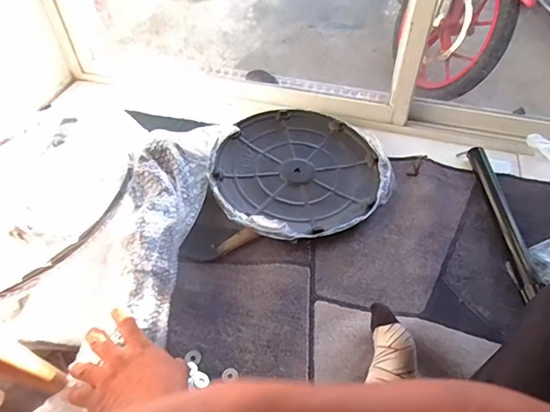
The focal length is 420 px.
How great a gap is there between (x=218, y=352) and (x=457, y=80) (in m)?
1.392

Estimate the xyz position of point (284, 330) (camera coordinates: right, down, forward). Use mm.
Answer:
(15, 201, 679)

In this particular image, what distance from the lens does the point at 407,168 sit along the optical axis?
0.913 metres

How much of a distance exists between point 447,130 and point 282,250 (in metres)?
0.541

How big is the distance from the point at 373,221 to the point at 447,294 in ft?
0.640

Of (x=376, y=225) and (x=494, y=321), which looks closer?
(x=494, y=321)

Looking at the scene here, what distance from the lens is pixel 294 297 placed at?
2.368 ft

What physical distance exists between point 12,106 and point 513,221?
3.797 feet

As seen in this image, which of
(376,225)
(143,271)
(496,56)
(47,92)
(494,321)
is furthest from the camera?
(496,56)

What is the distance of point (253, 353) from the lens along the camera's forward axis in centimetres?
65.6

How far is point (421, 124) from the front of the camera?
101.6cm

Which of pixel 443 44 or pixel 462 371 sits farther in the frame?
pixel 443 44

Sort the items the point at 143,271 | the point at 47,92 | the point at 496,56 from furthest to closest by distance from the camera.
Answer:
the point at 496,56 > the point at 47,92 > the point at 143,271

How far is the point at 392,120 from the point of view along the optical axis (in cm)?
100.6

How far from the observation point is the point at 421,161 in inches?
35.92

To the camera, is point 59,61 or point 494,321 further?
point 59,61

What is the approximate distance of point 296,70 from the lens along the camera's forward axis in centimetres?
189.7

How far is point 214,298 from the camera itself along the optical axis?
2.378ft

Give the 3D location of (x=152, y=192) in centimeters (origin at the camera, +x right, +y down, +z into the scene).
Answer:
(-21.4, -2.4, 74.9)

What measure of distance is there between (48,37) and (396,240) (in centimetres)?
97.2

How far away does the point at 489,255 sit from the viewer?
774 mm

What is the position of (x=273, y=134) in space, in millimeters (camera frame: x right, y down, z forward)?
(-3, -163, 962)

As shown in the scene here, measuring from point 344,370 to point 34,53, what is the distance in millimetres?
1042
